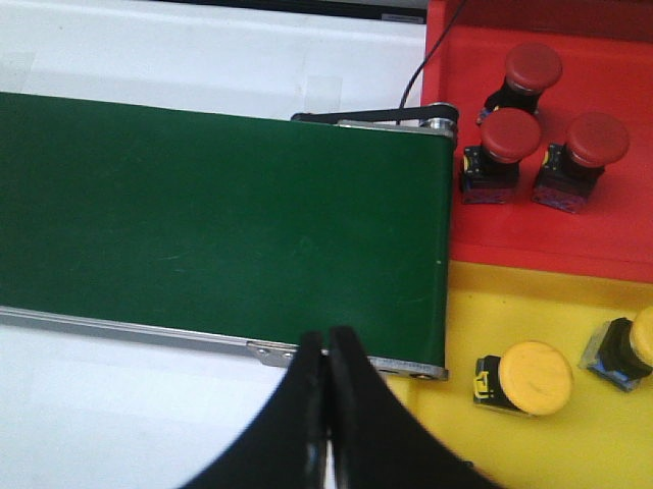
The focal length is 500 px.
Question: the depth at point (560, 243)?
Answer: 14.6 inches.

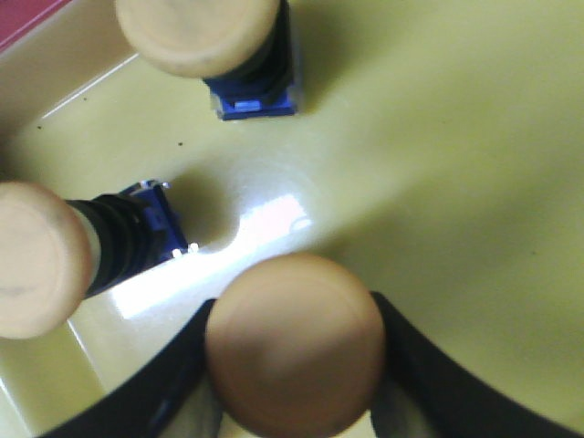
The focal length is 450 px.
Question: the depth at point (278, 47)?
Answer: 5.3 inches.

